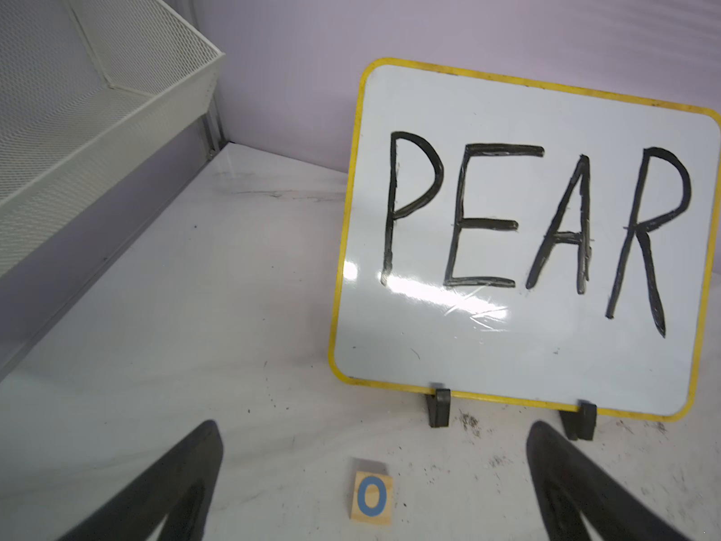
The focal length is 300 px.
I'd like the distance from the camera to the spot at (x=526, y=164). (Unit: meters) 0.271
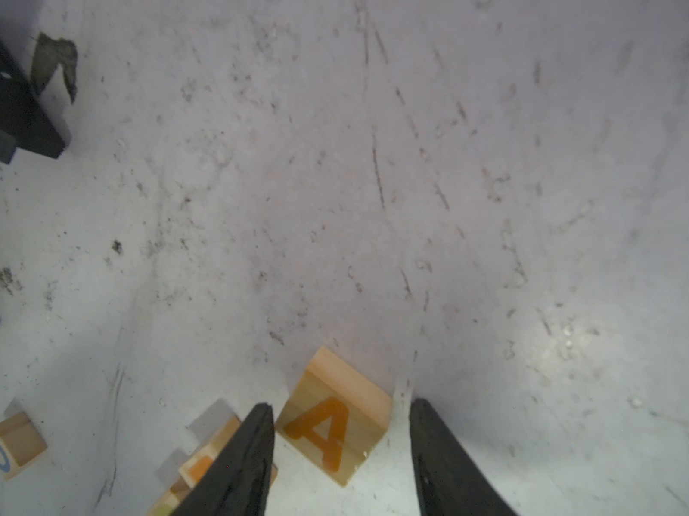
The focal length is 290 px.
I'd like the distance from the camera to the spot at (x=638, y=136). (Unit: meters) 0.067
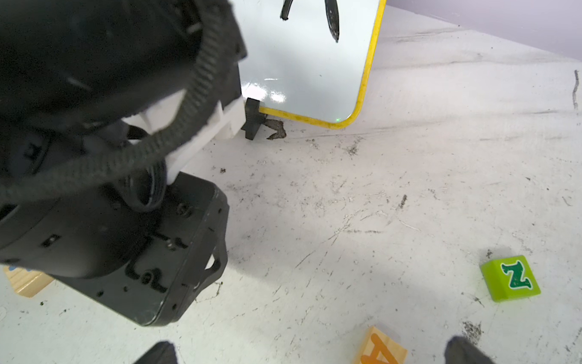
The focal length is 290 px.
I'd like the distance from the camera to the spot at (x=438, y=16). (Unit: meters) 0.434
